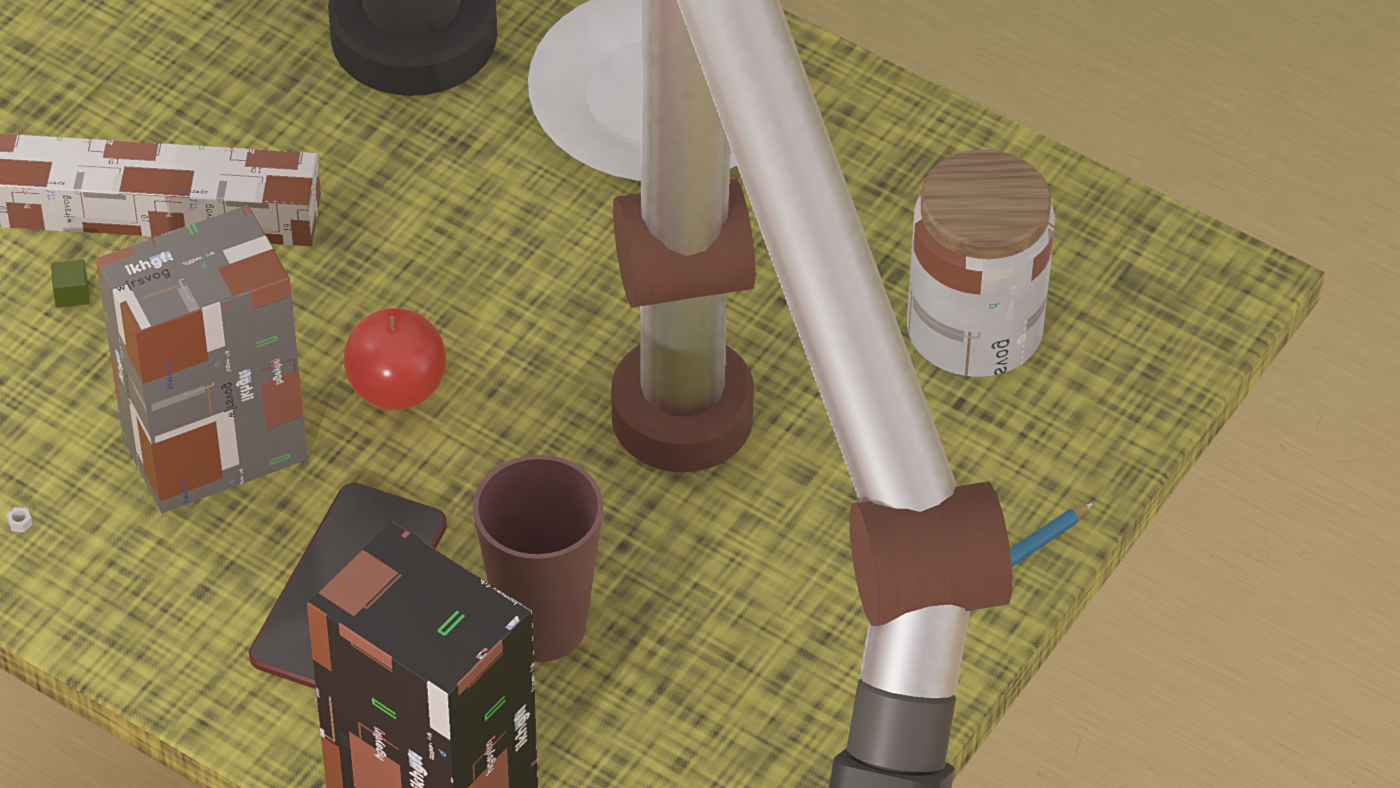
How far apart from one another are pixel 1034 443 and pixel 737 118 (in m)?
0.45

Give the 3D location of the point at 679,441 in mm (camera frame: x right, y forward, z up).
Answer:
(-12, 2619, -28)

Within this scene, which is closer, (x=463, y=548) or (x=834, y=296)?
(x=834, y=296)

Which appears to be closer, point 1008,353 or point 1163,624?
point 1008,353

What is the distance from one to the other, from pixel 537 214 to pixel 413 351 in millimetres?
177

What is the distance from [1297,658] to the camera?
10.886 ft

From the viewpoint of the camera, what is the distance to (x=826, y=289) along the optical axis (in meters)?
2.27

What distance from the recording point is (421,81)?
2.82 m

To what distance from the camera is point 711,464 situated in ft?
8.66

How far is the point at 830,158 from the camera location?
2284 millimetres

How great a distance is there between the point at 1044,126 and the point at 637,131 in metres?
0.91

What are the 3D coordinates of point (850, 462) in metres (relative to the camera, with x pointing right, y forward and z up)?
(0.077, 2.273, -0.035)

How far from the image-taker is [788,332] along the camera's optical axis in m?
2.71

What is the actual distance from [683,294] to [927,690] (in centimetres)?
35.9

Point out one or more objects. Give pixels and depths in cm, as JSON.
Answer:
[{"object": "cup", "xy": [542, 544], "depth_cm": 255.6}, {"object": "jar", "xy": [980, 263], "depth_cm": 260.8}]

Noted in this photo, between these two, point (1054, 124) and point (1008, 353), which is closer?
point (1008, 353)

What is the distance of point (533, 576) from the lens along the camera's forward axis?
2478mm

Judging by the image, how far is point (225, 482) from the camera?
262.7cm
